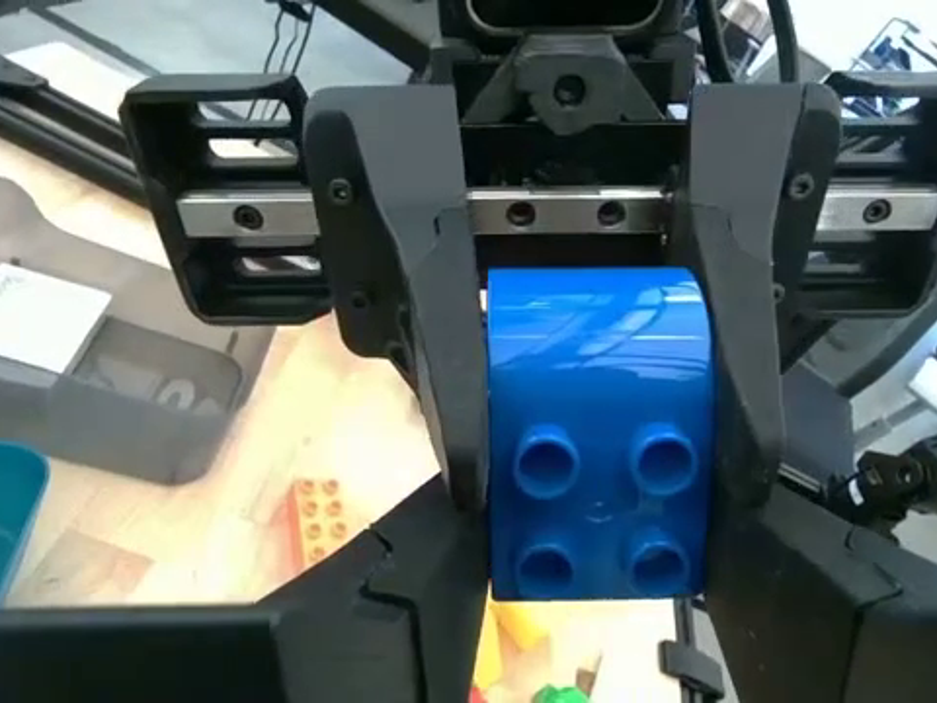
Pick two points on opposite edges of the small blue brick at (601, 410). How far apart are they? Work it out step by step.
Real size ≈ 5.0 cm
Edges: (601, 270), (601, 598)
Apparent size = 598 - 270 = 328 px
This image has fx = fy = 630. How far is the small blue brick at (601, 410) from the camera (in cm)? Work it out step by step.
Depth = focal length · real size / apparent size = 630 · 5.0 / 328 = 9.6 cm
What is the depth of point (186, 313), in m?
0.454
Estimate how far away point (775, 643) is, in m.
0.073
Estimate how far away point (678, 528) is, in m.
0.091
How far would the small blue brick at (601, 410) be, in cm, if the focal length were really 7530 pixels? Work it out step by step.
Depth = focal length · real size / apparent size = 7530 · 5.0 / 328 = 114.8 cm
